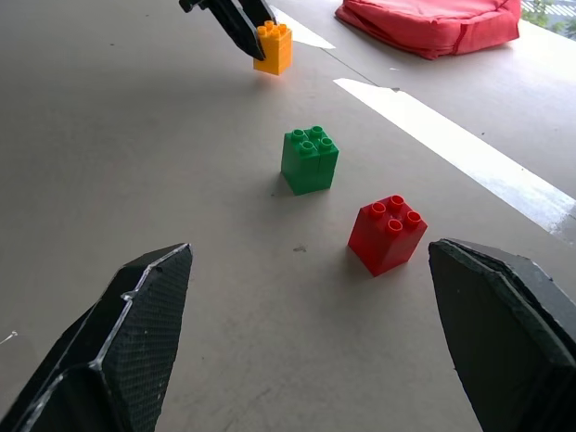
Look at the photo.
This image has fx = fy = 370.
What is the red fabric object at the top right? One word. Bag
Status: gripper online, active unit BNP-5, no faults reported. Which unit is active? BNP-5
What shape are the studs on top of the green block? Round, like short cylinders
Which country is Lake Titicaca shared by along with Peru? Peru shares Lake Titicaca with Bolivia.
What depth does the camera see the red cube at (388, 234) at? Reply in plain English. About 213 mm from the camera.
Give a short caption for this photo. Toy blocks on a grey surface
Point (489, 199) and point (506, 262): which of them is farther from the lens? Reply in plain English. It's point (489, 199).
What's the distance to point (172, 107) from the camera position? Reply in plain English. Somewhere near 337 mm.
